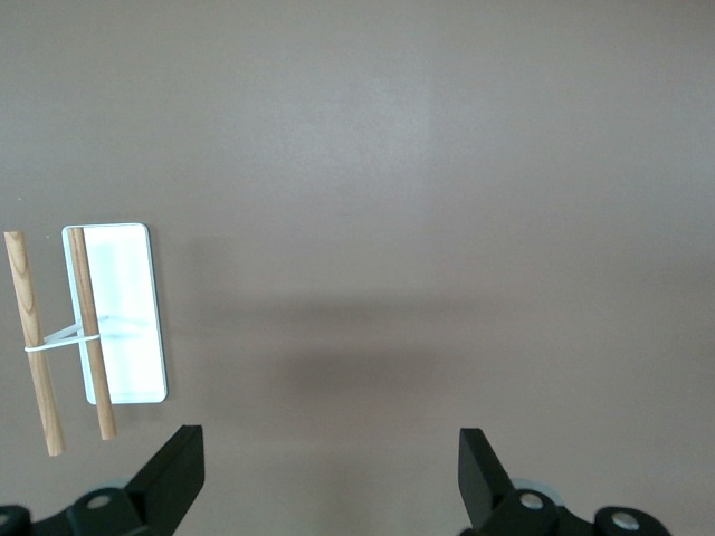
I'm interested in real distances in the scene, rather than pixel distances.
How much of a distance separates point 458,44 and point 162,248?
1.439ft

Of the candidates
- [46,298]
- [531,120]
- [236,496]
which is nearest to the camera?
[531,120]

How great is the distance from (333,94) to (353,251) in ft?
0.62

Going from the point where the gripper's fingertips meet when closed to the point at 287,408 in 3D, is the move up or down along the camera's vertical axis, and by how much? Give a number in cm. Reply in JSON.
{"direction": "down", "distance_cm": 12.0}

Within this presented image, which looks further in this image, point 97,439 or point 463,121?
point 97,439

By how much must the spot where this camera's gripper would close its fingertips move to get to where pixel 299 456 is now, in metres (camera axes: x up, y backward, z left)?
(-0.189, -0.428, 0.073)

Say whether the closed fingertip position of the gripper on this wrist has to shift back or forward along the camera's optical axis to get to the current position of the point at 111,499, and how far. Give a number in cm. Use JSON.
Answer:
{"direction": "back", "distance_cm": 6.0}

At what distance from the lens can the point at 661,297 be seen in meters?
0.55

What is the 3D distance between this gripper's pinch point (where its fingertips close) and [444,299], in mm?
408

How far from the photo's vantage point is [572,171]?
1.730 feet

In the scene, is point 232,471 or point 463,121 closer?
point 463,121

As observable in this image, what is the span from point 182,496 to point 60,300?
1.784 ft

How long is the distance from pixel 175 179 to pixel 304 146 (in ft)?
0.54

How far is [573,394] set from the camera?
57.4 cm

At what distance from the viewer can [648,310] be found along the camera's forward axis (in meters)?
0.56

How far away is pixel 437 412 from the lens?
58.0 cm

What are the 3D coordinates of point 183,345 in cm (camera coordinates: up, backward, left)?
(-9.6, -56.8, 23.3)

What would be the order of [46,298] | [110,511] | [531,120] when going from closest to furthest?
[110,511] < [531,120] < [46,298]

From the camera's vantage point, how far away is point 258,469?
596 millimetres

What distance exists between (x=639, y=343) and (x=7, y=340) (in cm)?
83.3

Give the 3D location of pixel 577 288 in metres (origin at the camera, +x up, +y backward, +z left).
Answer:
(-0.020, -0.551, -0.276)

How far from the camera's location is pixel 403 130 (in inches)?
20.50

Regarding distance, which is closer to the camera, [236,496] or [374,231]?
[374,231]

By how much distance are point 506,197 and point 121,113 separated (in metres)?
0.48

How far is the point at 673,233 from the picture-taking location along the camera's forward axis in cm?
53.8

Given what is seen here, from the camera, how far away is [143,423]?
1.926ft

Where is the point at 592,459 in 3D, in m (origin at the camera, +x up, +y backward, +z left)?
(-0.256, -0.589, -0.318)
